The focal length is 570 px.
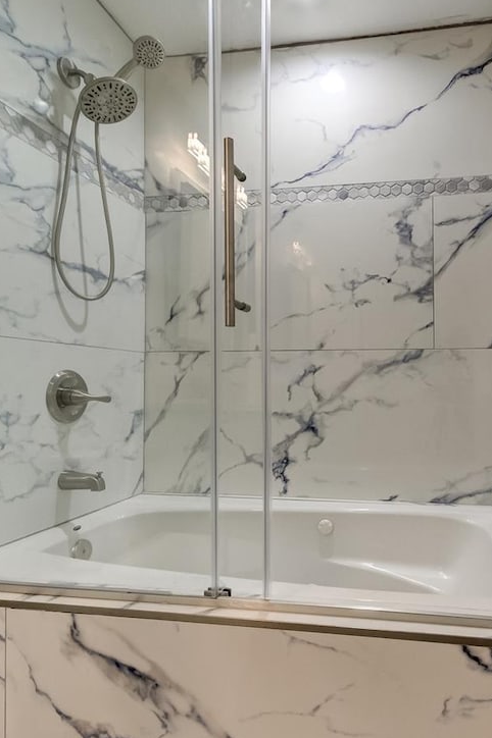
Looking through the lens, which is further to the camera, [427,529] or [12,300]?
[427,529]

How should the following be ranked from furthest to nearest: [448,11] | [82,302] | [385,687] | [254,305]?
[448,11], [82,302], [254,305], [385,687]

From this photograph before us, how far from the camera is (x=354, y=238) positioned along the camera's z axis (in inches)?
80.3

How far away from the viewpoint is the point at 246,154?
1.29 m

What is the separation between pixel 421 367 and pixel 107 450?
1.09 m

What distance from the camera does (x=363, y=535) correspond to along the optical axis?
1.87 metres

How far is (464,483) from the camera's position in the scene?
6.33 feet

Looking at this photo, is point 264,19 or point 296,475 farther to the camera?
point 296,475

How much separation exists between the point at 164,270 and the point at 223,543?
63 cm

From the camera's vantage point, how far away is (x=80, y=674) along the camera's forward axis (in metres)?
1.07

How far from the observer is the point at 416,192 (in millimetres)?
1991

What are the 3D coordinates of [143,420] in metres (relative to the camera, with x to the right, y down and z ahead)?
(-0.26, 0.13, 1.45)

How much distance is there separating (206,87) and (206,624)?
3.59 feet

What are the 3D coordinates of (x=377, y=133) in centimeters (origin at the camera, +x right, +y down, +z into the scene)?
(46, -83, 203)

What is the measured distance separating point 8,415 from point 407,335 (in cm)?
129

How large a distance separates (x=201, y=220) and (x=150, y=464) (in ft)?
1.97

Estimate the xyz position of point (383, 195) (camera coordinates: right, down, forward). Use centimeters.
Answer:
(48, -61, 202)

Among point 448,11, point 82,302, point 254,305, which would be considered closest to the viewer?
point 254,305

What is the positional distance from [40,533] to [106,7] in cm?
130

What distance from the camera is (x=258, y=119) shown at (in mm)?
1323

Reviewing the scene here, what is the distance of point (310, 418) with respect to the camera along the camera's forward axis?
2064 mm

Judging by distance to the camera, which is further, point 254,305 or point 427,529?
point 427,529

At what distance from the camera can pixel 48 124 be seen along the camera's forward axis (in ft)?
4.96
